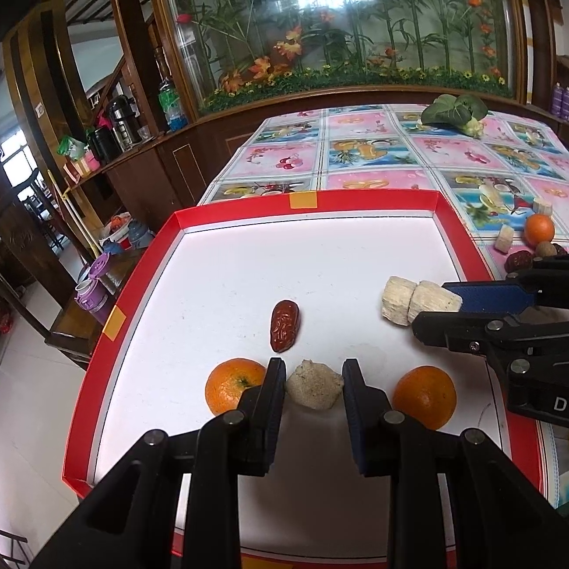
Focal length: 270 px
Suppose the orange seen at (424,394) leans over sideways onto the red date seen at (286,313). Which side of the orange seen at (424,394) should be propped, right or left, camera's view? left
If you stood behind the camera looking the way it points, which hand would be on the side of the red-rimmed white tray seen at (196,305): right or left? left
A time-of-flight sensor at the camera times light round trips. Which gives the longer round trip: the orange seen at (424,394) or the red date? the red date
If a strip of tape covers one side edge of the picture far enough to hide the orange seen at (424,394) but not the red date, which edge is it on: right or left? right
